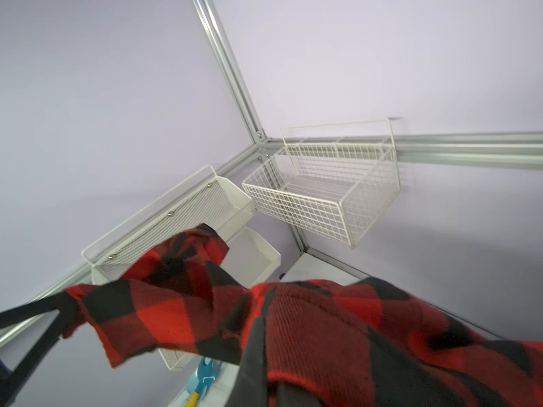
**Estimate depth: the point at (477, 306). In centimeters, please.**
45.8 centimeters

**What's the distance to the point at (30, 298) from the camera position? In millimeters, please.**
427 millimeters

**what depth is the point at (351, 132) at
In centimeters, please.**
43.7 centimeters

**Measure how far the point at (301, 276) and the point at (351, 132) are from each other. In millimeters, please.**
469 millimeters

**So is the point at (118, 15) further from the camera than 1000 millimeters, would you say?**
nope

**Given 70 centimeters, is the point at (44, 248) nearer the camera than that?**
yep

